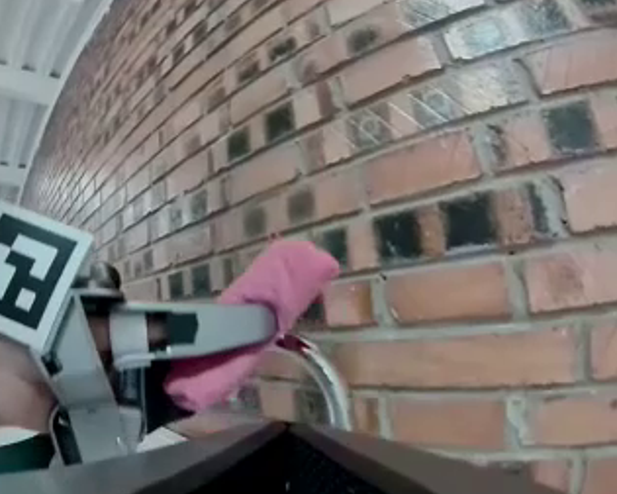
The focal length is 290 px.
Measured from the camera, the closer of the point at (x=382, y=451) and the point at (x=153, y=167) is the point at (x=382, y=451).
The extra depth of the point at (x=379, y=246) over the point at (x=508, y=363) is eight centimetres.
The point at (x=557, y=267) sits twenty-one centimetres from the camera.
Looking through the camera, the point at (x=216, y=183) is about forty-four centimetres away.
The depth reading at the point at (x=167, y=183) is fifty-two centimetres.
